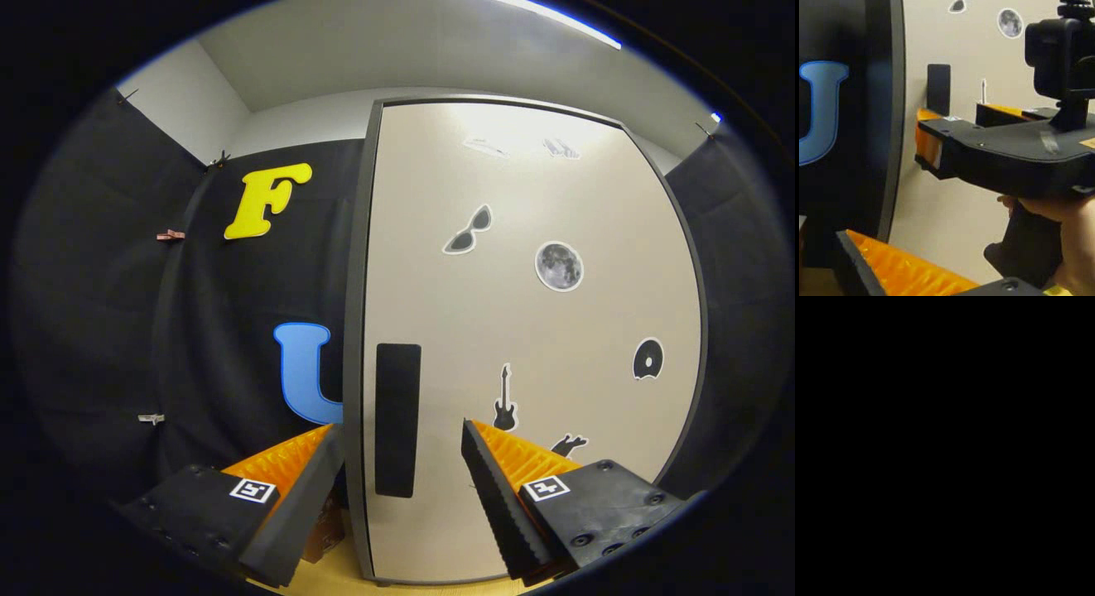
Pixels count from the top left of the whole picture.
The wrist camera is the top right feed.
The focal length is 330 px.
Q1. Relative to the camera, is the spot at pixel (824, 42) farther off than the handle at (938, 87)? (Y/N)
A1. Y

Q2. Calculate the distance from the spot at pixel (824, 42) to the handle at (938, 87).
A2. The 3D distance between the spot at pixel (824, 42) and the handle at (938, 87) comes to 560 mm.

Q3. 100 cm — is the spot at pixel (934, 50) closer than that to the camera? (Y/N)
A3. Y

